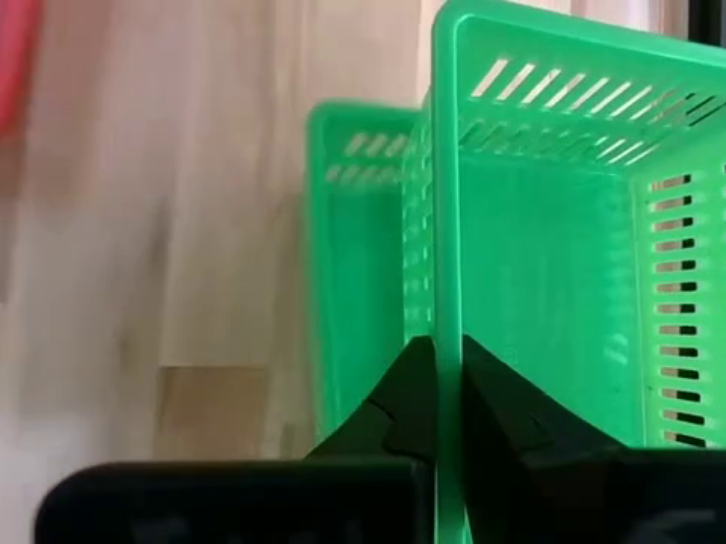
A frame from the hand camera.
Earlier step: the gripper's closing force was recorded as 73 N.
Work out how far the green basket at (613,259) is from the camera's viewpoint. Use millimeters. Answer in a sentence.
From the lens, the green basket at (613,259) is about 176 mm away.
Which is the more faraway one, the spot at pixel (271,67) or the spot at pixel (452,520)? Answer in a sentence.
Between the spot at pixel (271,67) and the spot at pixel (452,520), the object deeper in the scene is the spot at pixel (271,67).
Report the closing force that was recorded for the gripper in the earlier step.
73 N
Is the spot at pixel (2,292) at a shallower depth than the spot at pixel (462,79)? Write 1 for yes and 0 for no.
0
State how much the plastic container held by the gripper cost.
Can't tell from the photo.
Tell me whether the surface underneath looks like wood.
Yes, the surface has a wood-like look.
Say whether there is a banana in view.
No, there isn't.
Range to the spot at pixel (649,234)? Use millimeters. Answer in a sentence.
Relative to the camera, the spot at pixel (649,234) sits at a depth of 175 mm.
